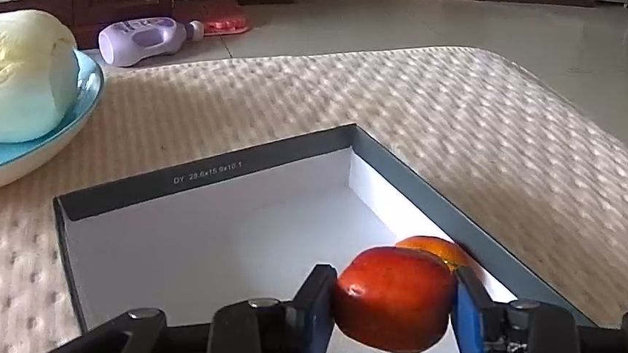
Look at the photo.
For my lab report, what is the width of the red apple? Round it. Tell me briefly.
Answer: Around 3 cm, I'd say.
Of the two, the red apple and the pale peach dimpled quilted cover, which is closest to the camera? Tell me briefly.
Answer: Should be the red apple.
